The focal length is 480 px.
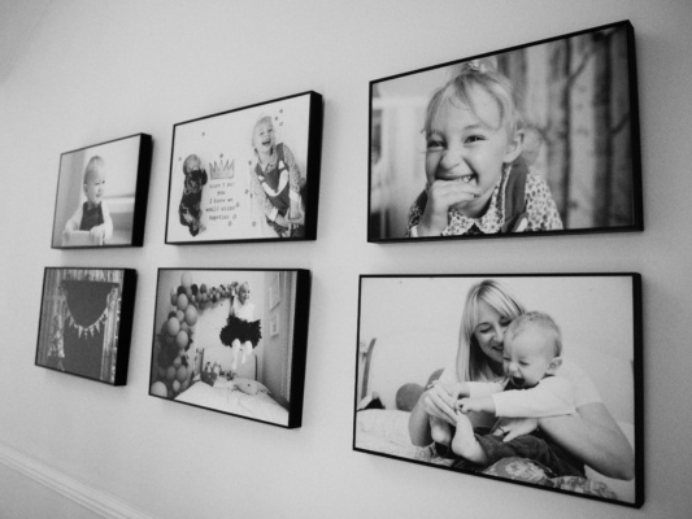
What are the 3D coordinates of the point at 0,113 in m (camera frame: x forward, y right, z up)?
(2.40, -1.72, 0.73)

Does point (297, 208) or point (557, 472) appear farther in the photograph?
point (297, 208)

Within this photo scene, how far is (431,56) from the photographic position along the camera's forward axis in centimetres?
110

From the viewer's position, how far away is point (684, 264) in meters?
0.80

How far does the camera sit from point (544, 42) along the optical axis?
918 millimetres

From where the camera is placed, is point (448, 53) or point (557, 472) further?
point (448, 53)

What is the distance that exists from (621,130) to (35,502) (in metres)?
2.26

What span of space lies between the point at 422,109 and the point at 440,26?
0.21 metres

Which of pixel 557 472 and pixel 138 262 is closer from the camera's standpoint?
pixel 557 472

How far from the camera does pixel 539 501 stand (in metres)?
0.87

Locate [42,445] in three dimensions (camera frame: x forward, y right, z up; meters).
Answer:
(1.85, -1.17, -0.71)

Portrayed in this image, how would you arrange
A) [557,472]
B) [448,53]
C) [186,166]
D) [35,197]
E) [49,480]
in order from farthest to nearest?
[35,197] → [49,480] → [186,166] → [448,53] → [557,472]

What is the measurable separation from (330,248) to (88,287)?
3.36 feet

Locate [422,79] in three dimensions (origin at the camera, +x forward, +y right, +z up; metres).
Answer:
(1.06, 0.17, 0.40)

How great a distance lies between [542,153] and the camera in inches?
35.6

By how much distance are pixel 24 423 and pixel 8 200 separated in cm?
102

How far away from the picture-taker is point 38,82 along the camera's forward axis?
221 centimetres

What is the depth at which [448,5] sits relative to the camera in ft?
3.58

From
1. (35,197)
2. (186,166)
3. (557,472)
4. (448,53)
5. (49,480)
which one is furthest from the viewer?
(35,197)

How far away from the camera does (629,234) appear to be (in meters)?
0.84

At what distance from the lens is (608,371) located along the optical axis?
81 centimetres

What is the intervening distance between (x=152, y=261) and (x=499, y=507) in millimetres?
1232

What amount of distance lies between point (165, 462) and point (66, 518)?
598 millimetres
